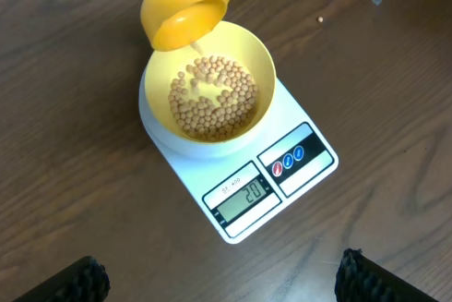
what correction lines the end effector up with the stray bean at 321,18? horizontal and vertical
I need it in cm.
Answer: About 12.4 cm to the right and 7.4 cm up.
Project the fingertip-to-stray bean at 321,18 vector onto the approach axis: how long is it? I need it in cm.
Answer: 34.0 cm along the approach axis.
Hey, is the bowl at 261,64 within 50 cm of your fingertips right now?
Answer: yes
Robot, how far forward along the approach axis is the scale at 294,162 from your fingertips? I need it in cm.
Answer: 22.0 cm more.
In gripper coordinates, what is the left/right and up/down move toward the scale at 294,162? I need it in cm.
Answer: The alignment correction needed for the scale at 294,162 in the end effector's frame is 7.9 cm to the right and 6.5 cm down.
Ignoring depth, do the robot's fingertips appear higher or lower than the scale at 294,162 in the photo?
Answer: In the photo, the robot's fingertips appear lower than the scale at 294,162.
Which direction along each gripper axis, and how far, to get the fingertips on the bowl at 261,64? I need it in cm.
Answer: The hand-frame displacement from the fingertips to the bowl at 261,64 is 3.8 cm to the right, 3.4 cm up and 22.8 cm forward.
